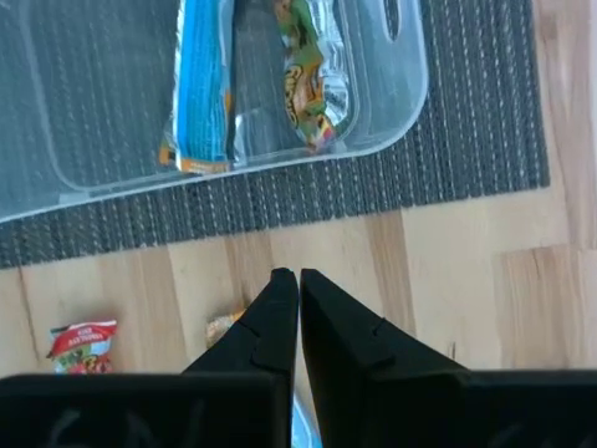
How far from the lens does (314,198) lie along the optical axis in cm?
22.3

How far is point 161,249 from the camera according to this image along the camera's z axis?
0.23m

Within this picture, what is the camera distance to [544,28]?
212mm

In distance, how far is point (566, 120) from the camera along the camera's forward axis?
21.7 centimetres

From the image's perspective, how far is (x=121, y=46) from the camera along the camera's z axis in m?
0.21

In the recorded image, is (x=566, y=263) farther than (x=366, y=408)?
Yes

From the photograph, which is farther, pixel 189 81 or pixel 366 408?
pixel 189 81

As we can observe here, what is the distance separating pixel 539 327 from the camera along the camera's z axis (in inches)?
9.04

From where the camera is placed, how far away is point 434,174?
0.22m

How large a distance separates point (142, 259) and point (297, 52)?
0.14 meters

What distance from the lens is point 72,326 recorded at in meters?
0.21

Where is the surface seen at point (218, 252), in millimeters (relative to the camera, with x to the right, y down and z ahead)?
(-46, 16, 227)

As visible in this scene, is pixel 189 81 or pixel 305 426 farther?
pixel 305 426

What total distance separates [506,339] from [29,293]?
0.28m

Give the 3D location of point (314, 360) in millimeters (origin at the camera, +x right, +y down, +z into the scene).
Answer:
(3, 30, 89)

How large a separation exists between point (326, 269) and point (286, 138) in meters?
0.07

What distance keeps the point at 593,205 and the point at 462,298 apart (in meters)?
0.08
